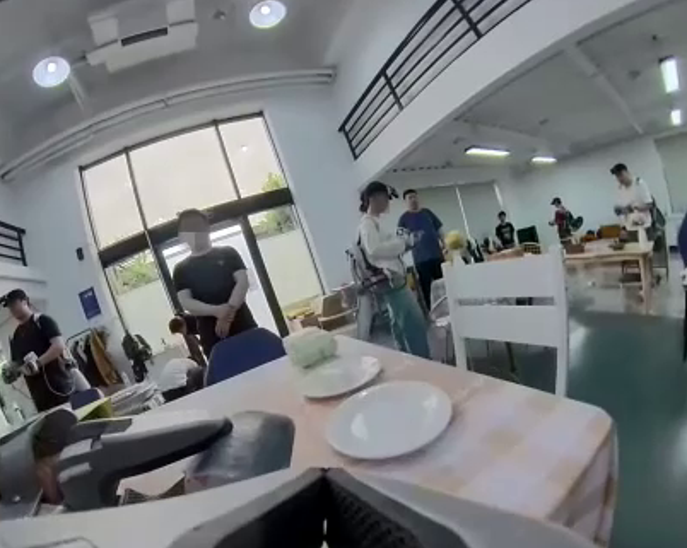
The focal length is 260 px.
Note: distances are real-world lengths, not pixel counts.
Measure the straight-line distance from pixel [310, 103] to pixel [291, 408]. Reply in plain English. About 5.51 m, straight-line.
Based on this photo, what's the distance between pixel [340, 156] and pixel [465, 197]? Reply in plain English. approx 2.73 m
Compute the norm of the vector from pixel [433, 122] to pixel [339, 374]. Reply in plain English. Best guess: 3.51 m.
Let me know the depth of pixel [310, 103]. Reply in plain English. It's roughly 4.63 m from the lens.
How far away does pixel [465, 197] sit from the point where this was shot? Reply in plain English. Roughly 5.38 m from the viewpoint.
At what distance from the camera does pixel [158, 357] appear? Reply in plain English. 3.21 m or so.
